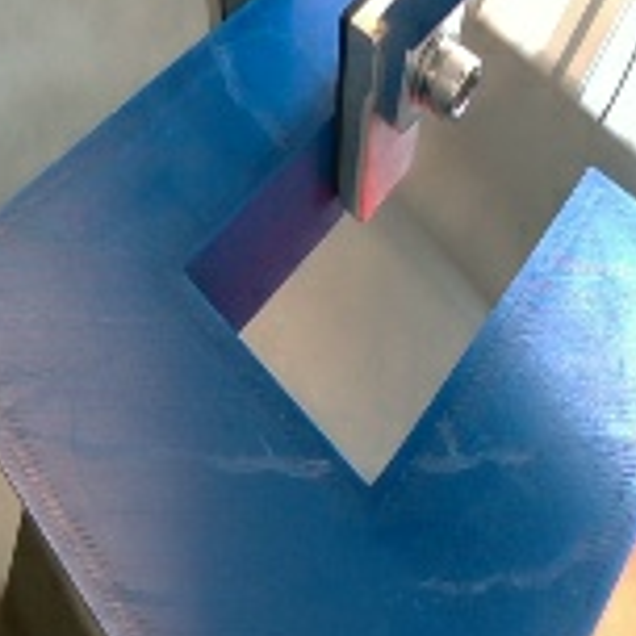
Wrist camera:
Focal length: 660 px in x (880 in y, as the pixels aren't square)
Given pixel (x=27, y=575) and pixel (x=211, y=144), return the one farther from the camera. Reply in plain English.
Comparing pixel (x=211, y=144) and pixel (x=27, y=575), the more distant object is pixel (x=27, y=575).

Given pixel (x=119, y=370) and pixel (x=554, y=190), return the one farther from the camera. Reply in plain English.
Comparing pixel (x=554, y=190) and pixel (x=119, y=370), the more distant object is pixel (x=554, y=190).

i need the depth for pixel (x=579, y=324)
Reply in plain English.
Along the camera's viewing axis, pixel (x=579, y=324) is 11.7 cm out.

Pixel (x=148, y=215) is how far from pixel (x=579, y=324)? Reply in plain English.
As the crow flies, pixel (x=579, y=324) to pixel (x=148, y=215) is 7.8 cm.

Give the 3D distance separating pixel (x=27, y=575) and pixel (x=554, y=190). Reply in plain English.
Measured point to point, pixel (x=27, y=575) and pixel (x=554, y=190) are 44.6 cm apart.

